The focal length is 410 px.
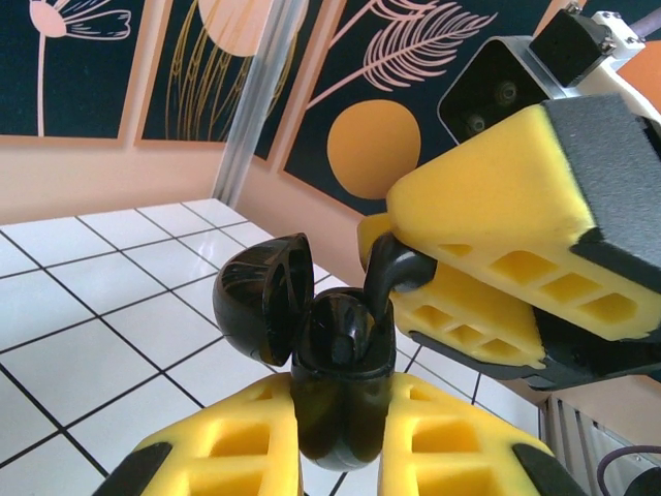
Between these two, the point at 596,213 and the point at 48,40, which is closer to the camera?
the point at 596,213

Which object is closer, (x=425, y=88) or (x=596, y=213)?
(x=596, y=213)

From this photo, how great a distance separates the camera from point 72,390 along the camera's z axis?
35.3 cm

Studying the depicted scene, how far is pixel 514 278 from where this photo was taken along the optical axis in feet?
0.298

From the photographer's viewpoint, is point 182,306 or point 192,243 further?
point 192,243

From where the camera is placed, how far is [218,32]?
0.657m

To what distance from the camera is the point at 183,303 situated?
513mm

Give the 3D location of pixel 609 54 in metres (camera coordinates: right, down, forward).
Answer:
(0.099, -0.069, 0.143)

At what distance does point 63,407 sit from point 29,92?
361 millimetres

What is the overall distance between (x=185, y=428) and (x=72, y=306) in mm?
444

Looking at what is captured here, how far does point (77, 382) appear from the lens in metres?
0.361

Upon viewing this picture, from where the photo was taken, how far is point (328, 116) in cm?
76.2

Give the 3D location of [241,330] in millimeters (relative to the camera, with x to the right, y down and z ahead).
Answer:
(-19, 17, 88)

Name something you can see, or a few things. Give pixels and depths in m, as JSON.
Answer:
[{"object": "black charging case", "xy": [346, 331], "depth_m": 0.077}, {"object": "black earbud", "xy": [395, 271], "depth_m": 0.091}]

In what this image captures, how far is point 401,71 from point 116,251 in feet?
1.745

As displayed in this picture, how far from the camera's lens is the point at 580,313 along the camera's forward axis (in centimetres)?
9.3

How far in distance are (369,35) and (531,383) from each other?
70.3cm

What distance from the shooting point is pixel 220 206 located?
0.816 meters
